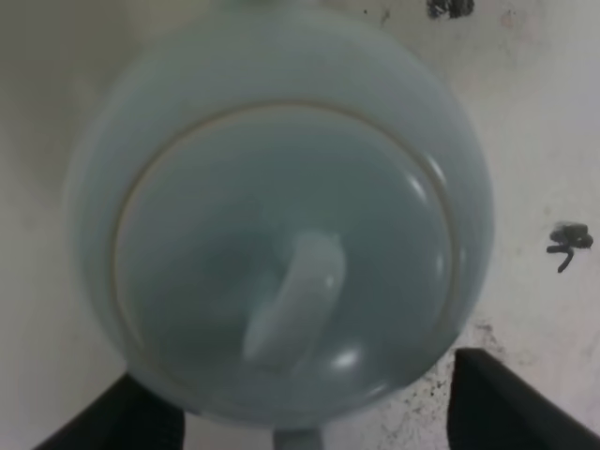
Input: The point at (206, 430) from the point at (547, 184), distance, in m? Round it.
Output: About 0.12 m
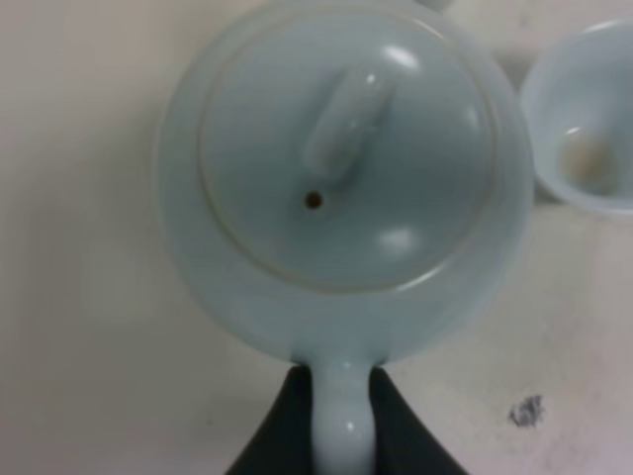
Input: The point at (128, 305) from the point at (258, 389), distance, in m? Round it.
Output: About 0.06 m
